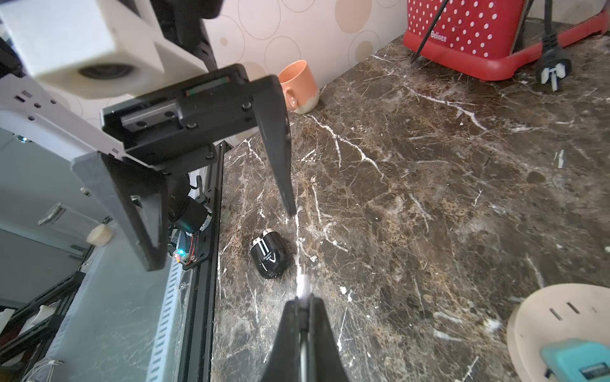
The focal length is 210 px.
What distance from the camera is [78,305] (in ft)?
1.83

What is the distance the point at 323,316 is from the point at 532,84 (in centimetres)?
45.1

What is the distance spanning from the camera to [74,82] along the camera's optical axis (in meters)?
0.08

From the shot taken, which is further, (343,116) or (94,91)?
(343,116)

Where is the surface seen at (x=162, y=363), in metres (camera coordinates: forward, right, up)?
(0.342, -0.228, -0.259)

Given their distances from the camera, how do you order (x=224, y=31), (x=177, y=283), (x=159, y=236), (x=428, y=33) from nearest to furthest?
1. (x=159, y=236)
2. (x=428, y=33)
3. (x=177, y=283)
4. (x=224, y=31)

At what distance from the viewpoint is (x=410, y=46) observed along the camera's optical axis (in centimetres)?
48.1

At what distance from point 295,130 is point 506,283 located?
1.517 feet

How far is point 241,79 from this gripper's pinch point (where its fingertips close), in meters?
0.14

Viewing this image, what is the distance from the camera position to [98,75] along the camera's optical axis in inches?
3.23

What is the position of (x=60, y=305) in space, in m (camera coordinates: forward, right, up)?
(0.600, -0.687, -0.303)

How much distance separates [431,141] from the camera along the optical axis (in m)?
0.34

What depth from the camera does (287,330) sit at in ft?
0.24

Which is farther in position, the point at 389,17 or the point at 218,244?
the point at 389,17

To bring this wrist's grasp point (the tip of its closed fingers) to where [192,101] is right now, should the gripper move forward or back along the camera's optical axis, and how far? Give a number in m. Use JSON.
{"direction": "forward", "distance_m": 0.046}

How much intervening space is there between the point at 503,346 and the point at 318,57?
671mm

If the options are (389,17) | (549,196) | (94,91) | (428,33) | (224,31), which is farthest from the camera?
(389,17)

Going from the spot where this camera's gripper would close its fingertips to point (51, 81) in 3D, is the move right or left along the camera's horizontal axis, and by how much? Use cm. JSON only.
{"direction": "left", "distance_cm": 9.1}

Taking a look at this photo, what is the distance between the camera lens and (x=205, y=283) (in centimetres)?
39.8

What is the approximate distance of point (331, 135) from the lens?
0.47 metres

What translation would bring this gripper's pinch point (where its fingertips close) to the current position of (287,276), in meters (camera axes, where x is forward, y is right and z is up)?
(0.233, -0.027, -0.072)

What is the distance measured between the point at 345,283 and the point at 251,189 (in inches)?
11.84

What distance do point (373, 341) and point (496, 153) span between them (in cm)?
27.6

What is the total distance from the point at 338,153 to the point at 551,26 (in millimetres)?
322

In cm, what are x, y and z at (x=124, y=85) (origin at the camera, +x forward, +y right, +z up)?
(9.1, -7.7, 4.1)

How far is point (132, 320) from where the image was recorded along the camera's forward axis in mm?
432

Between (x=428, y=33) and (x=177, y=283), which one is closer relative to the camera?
(x=428, y=33)
